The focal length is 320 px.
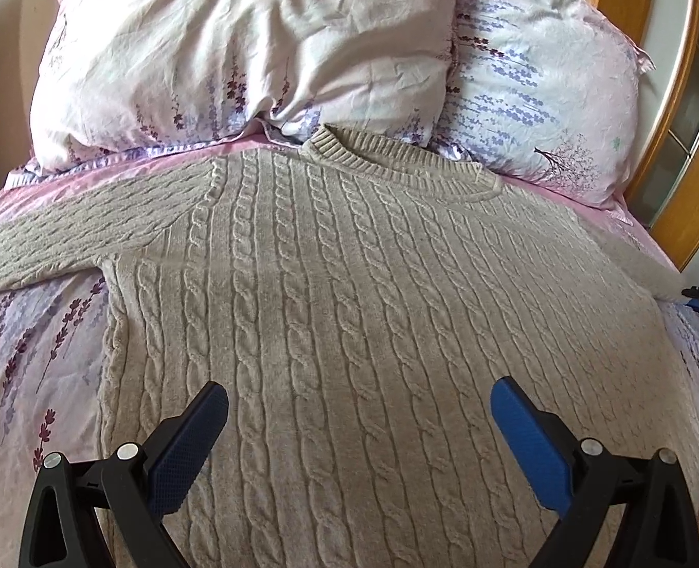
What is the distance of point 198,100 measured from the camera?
24.6cm

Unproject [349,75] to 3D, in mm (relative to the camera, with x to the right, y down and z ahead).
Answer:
(-2, -203, 262)

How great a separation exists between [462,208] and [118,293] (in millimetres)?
283

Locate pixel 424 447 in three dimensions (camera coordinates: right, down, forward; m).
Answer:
(0.033, 0.072, 0.124)

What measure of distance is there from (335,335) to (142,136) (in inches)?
11.67

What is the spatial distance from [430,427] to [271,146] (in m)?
0.300

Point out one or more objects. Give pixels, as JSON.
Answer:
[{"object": "bed", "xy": [17, 369]}, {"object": "beige cable-knit sweater", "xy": [361, 317]}]

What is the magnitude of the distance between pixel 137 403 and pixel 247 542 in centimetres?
7.7

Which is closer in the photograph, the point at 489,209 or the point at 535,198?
the point at 489,209

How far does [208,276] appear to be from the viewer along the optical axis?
0.162 m

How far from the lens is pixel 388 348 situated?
0.158 meters

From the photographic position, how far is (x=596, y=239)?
30.4cm

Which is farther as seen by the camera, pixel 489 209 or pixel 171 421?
pixel 489 209

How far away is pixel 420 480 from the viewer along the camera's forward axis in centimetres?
11.2

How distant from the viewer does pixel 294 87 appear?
0.861 ft

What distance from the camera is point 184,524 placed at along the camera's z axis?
0.275ft

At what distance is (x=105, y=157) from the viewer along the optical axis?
0.892ft

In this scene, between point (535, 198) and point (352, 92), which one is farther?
point (535, 198)
